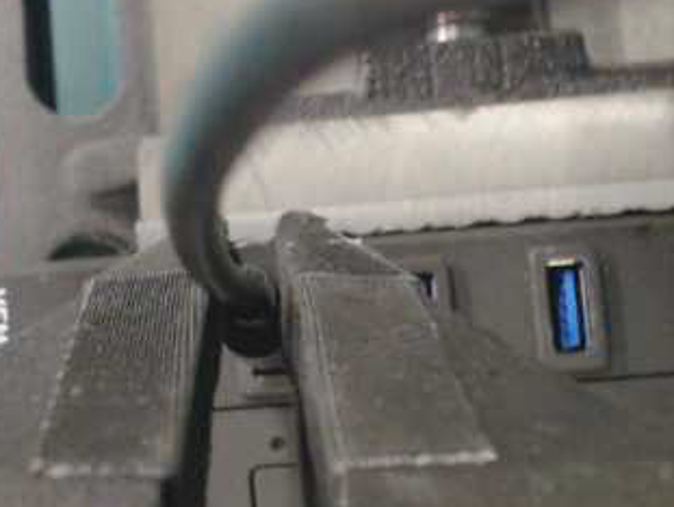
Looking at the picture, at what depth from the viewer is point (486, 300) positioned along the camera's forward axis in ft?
0.642

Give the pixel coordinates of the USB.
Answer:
(254,315)

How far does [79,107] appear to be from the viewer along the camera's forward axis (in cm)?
25.4

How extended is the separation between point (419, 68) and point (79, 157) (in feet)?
0.216

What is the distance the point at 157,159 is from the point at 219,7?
4.1 centimetres

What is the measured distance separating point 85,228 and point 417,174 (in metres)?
0.067

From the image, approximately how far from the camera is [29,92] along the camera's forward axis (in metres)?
0.243

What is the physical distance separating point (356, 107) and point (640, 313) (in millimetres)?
49

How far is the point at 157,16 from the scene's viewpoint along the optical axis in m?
0.228

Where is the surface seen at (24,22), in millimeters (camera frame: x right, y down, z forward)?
(-55, -41, 247)

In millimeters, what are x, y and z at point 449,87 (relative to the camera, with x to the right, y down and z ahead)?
(16, -24, 206)

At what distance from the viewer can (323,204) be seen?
19.8cm

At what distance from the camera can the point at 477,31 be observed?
21.3 cm

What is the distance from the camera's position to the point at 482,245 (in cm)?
19.7

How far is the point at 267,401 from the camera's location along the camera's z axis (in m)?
0.194
